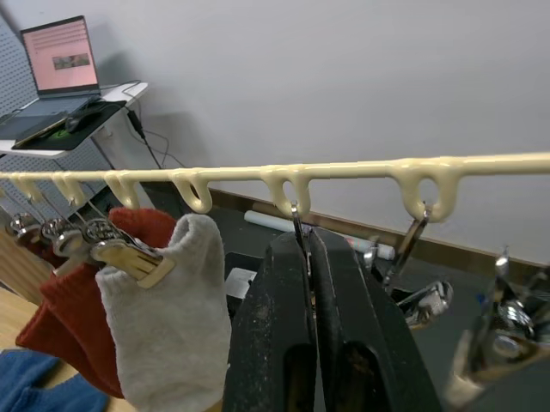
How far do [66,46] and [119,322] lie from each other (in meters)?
1.243

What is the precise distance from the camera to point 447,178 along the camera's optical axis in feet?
0.305

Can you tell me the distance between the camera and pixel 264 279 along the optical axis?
0.240 feet

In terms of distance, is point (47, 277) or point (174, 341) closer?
point (174, 341)

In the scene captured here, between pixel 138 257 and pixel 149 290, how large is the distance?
0.026m

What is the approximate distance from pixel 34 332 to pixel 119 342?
56 millimetres

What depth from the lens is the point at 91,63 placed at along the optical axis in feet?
3.516

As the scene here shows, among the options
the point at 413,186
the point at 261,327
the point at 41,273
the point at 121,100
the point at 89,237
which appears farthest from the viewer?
the point at 121,100

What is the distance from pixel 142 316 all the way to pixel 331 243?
0.149 meters

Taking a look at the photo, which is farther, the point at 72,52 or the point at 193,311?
the point at 72,52

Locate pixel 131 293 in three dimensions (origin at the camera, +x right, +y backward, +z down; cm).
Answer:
(-7.8, -18.0, 4.8)

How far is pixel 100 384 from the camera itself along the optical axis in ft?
0.786

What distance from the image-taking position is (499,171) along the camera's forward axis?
9.0 cm

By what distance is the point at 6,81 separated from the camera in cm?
132.8

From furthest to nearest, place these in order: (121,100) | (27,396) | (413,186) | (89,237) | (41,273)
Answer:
(121,100)
(41,273)
(27,396)
(89,237)
(413,186)

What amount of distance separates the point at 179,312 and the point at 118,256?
0.199 ft

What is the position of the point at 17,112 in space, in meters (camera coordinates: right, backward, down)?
(-0.899, -1.153, -0.321)

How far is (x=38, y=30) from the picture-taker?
44.76 inches

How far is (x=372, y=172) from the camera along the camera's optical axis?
101mm

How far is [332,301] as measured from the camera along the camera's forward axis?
6.6 centimetres

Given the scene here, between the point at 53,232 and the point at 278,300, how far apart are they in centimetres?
13.8

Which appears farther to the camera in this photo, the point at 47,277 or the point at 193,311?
the point at 47,277

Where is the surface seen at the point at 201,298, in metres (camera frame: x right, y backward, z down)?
(-0.047, -0.211, 0.060)
